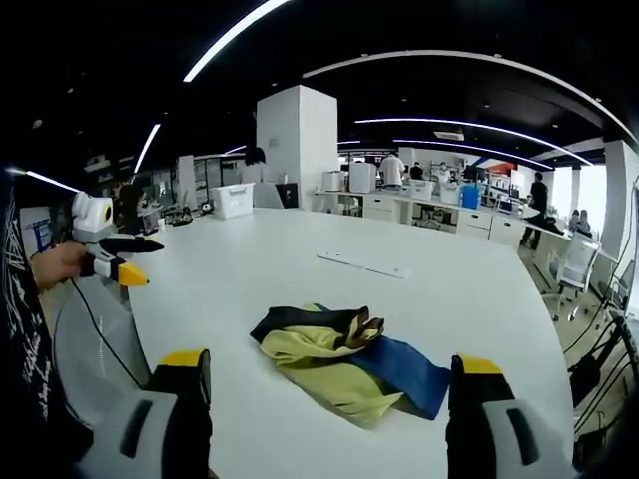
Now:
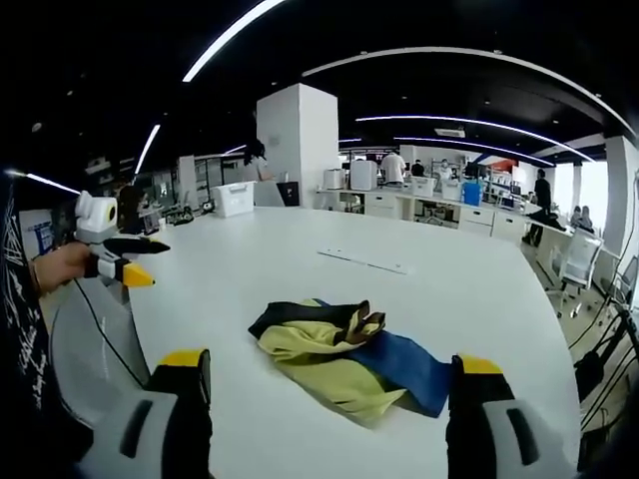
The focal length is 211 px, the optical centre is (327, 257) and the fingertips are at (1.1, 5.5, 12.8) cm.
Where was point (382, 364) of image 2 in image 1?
[381, 368]
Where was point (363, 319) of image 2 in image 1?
[362, 324]
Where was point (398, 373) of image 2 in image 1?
[396, 377]
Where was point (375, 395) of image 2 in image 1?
[374, 398]
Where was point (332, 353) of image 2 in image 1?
[333, 357]
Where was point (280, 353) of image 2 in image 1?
[281, 357]
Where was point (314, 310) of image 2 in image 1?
[314, 315]
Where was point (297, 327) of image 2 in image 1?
[298, 332]
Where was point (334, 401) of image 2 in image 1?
[335, 404]
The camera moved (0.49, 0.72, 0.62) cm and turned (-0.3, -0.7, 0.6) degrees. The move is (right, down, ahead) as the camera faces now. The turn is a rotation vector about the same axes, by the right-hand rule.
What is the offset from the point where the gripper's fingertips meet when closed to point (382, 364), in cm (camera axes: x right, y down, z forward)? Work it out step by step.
In image 1: (381, 368)
Lens distortion: too large to triangulate
Estimated depth ≈ 23.3 cm
Right of the camera ≈ 6.9 cm
Down from the camera ≈ 13.4 cm
Offset = (right, down, depth) − fingertips = (6.9, 13.4, 23.3) − (1.1, 5.5, 12.8) = (5.8, 7.9, 10.5) cm
Would the fingertips close on that exact spot? no
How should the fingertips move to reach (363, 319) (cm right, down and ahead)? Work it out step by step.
In image 1: (362, 324)
Lens distortion: small
Corrected for the turn = (362, 324) rotated by (0.3, 0.7, -0.6) degrees = (365, 323)
Parallax in y = 323 − 319 = 4 px, too small to triangulate
Estimated depth ≈ 29.2 cm
Right of the camera ≈ 5.1 cm
Down from the camera ≈ 8.9 cm
Offset = (right, down, depth) − fingertips = (5.1, 8.9, 29.2) − (1.1, 5.5, 12.8) = (4.0, 3.4, 16.4) cm
Would the fingertips close on that exact spot? no
